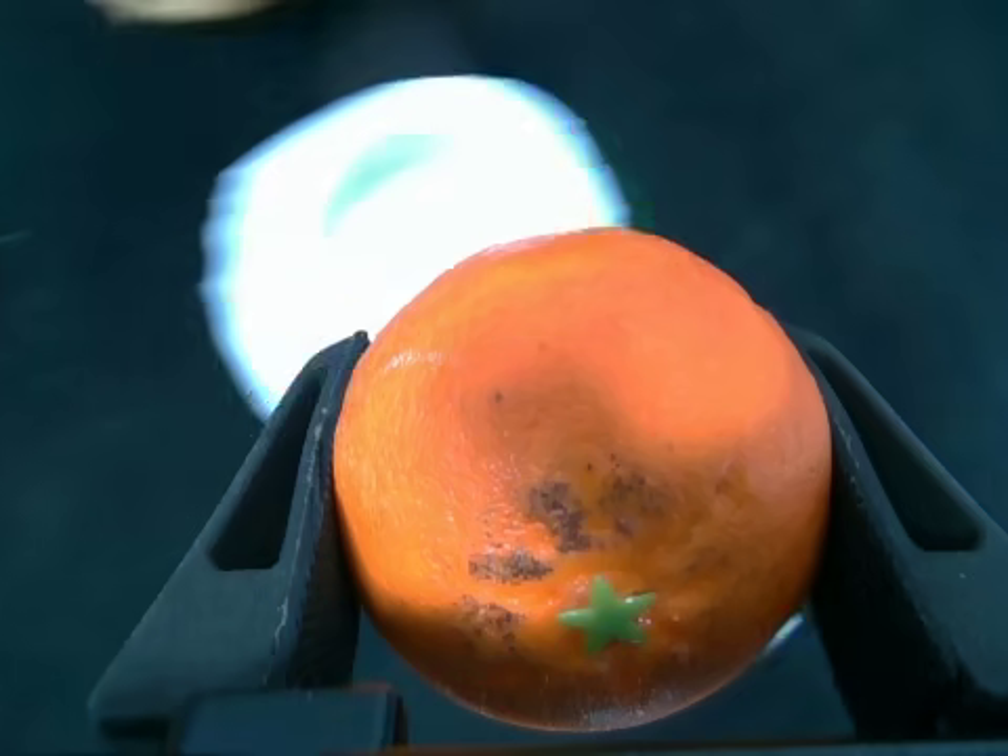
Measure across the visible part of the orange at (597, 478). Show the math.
Real size ~ 6.2 cm
Endpoints: (345, 529), (827, 433)
Size in the image = sqrt((827 - 345)**2 + (529 - 433)**2) = 491 px
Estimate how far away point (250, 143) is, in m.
0.180
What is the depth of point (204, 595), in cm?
7.4
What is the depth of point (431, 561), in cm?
7.7
